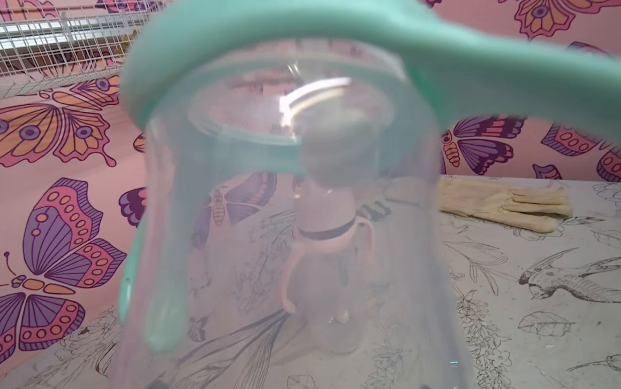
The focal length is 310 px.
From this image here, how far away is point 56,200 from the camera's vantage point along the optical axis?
0.476m

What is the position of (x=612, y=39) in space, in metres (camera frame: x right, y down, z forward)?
(0.465, -0.221, 0.531)

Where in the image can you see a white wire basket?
(43, 37)

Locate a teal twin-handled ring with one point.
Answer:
[247, 23]

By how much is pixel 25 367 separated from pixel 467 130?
0.873m

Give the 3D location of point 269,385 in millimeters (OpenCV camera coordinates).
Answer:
(-24, 103, 175)

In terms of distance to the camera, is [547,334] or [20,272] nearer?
[547,334]

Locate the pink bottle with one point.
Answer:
[325,272]

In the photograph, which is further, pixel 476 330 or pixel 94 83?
pixel 94 83

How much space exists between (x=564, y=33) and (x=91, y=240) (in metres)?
0.852

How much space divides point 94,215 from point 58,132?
0.431 feet

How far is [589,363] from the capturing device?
0.286m

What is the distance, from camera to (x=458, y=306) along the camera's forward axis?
375 mm

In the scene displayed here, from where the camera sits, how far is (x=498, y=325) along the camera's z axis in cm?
34.0

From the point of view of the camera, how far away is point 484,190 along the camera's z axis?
612 millimetres

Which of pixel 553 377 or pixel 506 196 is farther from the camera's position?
pixel 506 196

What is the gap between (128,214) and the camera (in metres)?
0.556

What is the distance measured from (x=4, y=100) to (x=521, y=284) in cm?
72.1

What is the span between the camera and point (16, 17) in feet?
1.444

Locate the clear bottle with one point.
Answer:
(287, 256)

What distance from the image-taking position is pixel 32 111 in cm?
45.3
